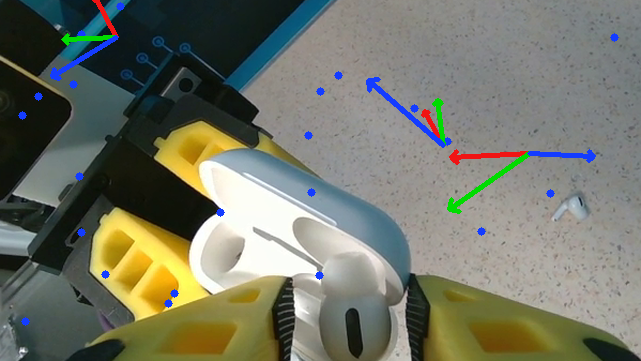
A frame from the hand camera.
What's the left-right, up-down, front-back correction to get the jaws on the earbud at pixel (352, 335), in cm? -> 0.1 right / 0.1 down / 1.0 back
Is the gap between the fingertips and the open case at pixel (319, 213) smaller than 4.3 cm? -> Yes
